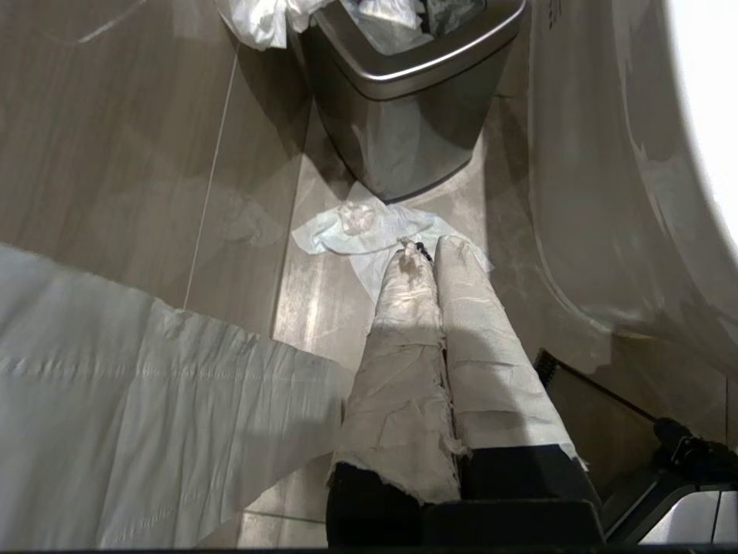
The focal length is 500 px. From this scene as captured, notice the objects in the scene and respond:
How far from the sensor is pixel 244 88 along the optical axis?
0.510 m

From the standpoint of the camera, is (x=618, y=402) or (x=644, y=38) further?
(x=618, y=402)

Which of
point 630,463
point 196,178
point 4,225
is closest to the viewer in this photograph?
point 4,225

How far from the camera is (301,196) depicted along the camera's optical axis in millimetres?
746

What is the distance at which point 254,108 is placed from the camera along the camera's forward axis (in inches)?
21.29

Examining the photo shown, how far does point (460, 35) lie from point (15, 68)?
33.8cm

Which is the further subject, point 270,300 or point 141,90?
point 270,300

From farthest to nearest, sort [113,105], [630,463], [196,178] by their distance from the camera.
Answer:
[630,463]
[196,178]
[113,105]

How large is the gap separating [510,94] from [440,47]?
0.368m

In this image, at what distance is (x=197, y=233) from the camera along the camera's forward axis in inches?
17.50

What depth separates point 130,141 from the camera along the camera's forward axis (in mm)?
334

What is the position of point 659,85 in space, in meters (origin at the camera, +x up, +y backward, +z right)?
(0.121, -0.311, 0.183)

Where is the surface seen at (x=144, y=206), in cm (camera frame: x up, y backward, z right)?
(5.0, -36.2, -15.8)

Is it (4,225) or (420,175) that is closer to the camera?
(4,225)

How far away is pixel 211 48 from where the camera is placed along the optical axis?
427 millimetres

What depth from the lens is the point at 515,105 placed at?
76.2cm

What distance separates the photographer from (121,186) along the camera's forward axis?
33.3 centimetres

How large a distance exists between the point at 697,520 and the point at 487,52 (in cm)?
43.6

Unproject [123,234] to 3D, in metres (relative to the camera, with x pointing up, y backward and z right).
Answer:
(0.028, -0.341, -0.163)

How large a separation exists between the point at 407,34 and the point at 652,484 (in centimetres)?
48.4

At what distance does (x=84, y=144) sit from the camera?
292mm

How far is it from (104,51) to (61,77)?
0.042m

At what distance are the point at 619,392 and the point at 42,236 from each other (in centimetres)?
67.7
